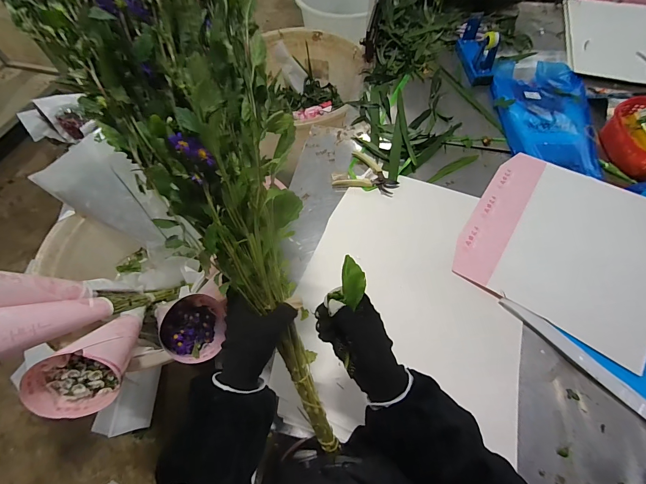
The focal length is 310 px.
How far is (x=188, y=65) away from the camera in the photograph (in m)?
0.28

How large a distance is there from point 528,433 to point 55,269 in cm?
138.5

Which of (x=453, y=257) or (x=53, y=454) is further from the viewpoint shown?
(x=53, y=454)

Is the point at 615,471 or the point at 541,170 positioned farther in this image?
the point at 541,170

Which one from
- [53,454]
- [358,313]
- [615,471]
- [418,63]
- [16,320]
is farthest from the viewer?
[53,454]

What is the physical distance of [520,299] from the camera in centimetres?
71.7

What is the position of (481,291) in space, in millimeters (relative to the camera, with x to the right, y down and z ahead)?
(344, 108, 683)

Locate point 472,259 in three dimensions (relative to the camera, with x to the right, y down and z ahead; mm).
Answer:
(342, 40, 719)

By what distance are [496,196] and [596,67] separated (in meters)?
0.81

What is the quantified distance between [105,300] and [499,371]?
3.628 ft

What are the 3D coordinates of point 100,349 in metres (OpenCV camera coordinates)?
(-0.475, 0.229, 0.671)

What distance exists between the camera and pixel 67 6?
0.28 meters

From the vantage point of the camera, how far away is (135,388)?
131.9 centimetres

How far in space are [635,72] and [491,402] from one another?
1.27 m

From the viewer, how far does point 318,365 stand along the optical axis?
615 mm

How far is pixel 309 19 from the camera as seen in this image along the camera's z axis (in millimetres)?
2055

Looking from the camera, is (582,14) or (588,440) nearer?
(588,440)

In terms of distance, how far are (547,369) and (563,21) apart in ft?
4.41

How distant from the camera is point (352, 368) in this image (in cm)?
37.8

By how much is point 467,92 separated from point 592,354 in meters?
0.83

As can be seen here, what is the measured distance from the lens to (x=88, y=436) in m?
1.27

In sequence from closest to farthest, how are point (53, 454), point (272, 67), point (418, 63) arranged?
point (418, 63)
point (53, 454)
point (272, 67)

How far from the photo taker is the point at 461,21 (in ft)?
3.98
